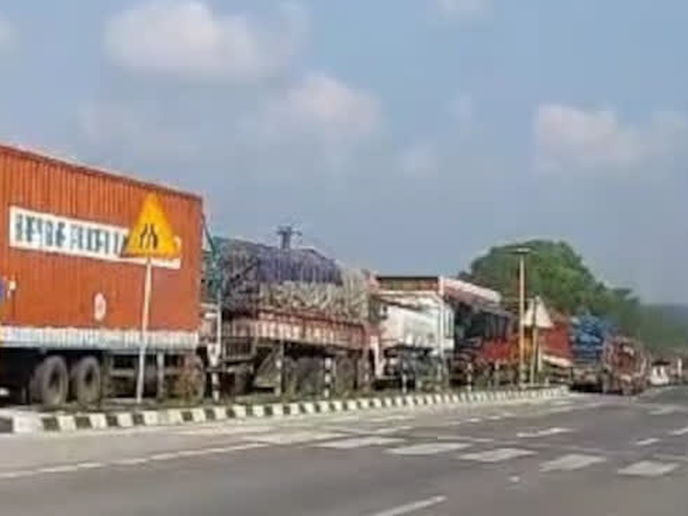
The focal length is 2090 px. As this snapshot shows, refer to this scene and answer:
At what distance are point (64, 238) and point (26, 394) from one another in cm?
264

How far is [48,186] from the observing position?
33804 mm

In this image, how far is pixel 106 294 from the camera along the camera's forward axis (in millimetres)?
36247

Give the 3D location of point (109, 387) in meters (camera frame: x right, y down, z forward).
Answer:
(-4.18, 2.30, 37.19)

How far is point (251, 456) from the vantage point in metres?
25.6

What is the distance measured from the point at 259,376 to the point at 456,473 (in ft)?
72.2

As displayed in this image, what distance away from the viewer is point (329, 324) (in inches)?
1973

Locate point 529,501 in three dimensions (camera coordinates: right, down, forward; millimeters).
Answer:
(1823, 2389, 20520)

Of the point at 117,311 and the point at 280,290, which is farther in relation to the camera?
the point at 280,290

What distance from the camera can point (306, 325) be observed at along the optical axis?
48.4m

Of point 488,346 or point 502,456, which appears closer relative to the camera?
point 502,456

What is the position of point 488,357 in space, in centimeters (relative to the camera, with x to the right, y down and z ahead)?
(481, 331, 6926)

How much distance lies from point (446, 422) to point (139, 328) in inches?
236

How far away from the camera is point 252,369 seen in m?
45.3

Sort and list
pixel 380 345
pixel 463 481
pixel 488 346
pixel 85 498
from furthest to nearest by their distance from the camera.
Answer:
pixel 488 346, pixel 380 345, pixel 463 481, pixel 85 498

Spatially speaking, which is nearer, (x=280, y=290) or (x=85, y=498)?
(x=85, y=498)

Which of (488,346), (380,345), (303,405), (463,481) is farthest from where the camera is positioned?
(488,346)

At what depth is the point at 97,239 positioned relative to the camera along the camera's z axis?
3601 cm

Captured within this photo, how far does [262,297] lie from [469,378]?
22.0 metres

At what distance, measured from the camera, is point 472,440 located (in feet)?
105

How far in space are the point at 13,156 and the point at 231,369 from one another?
1317 centimetres

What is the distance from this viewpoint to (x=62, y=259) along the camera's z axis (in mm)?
34266

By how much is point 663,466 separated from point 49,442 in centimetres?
822
